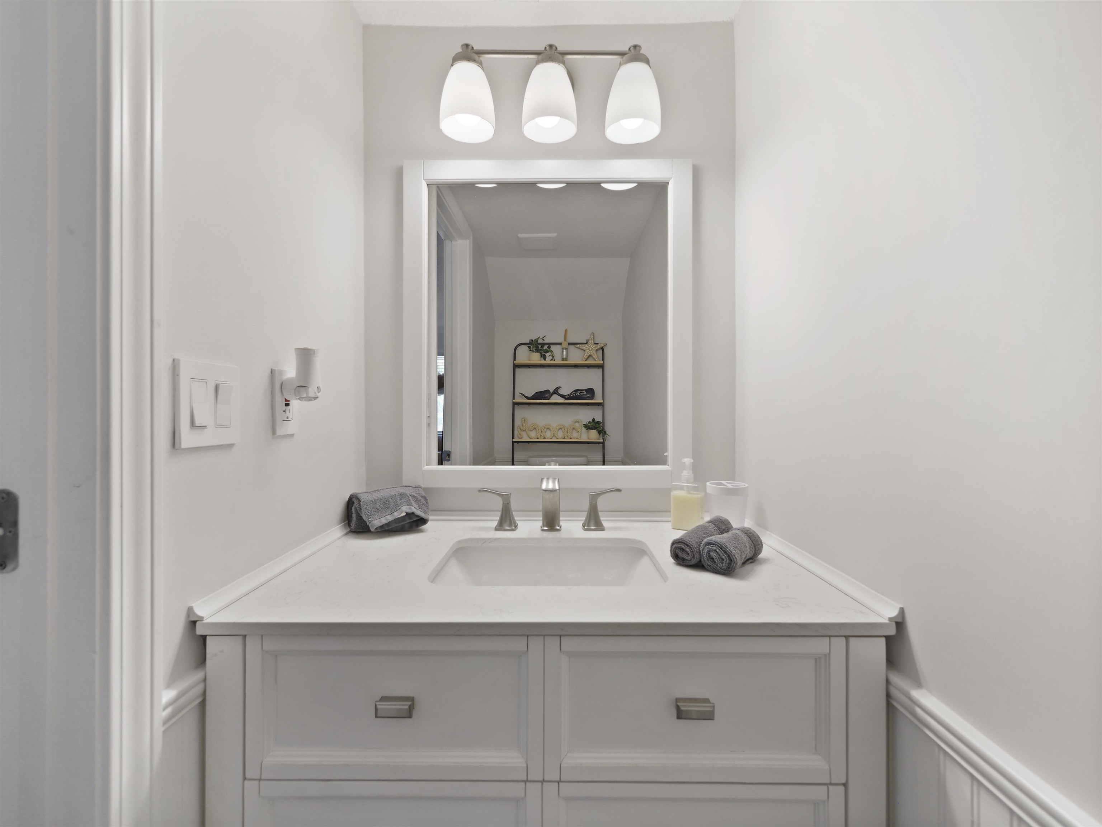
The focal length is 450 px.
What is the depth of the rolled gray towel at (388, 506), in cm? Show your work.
Edges: (347, 511), (429, 506)
Actual span ≈ 20.2 cm
Span in pixels = sqrt((429 - 347)^2 + (511 - 506)^2) = 82 px
Distance = focal length * actual span / span in pixels = 450 * 20.2 / 82 = 110.9 cm
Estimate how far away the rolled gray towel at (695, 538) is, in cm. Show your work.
Edges: (673, 559), (731, 524)
Actual span ≈ 13.3 cm
Span in pixels = sqrt((731 - 673)^2 + (559 - 524)^2) = 68 px
Distance = focal length * actual span / span in pixels = 450 * 13.3 / 68 = 88.0 cm
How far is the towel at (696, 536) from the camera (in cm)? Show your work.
Edges: (673, 560), (731, 524)
Actual span ≈ 13.3 cm
Span in pixels = sqrt((731 - 673)^2 + (560 - 524)^2) = 68 px
Distance = focal length * actual span / span in pixels = 450 * 13.3 / 68 = 88.0 cm
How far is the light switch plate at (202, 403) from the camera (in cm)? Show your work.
Edges: (206, 362), (206, 446)
Actual span ≈ 12.0 cm
Span in pixels = 446 - 362 = 84 px
Distance = focal length * actual span / span in pixels = 450 * 12.0 / 84 = 64.3 cm
